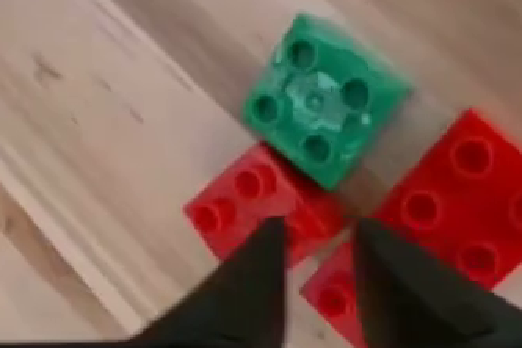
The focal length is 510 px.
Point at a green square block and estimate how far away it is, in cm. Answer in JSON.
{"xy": [323, 101], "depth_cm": 12.2}
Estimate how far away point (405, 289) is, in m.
0.073
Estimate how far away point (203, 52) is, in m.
0.161
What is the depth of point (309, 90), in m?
0.123
